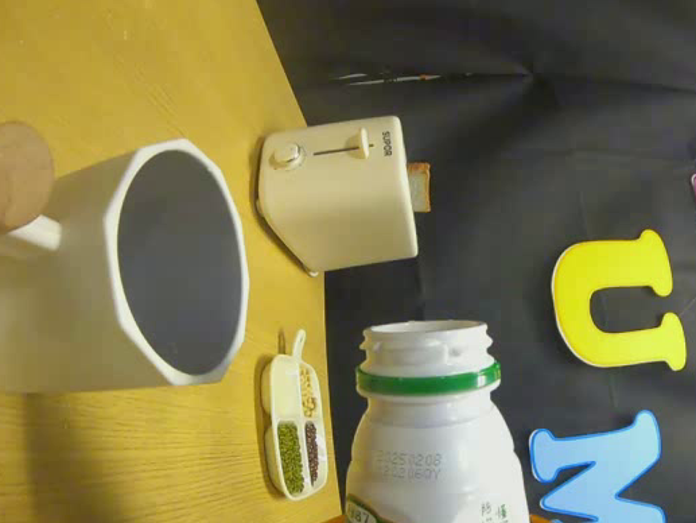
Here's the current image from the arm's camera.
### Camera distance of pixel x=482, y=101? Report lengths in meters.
About 0.889 meters.

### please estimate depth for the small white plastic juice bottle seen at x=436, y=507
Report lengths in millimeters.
Looks like 85 millimeters.

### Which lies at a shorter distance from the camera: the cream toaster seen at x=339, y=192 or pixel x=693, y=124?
The cream toaster seen at x=339, y=192 is nearer the lens.

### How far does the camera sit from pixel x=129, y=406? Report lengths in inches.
The depth is 8.7 inches.

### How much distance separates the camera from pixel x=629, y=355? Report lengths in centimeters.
64.8 centimeters.

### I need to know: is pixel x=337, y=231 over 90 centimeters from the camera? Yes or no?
No.

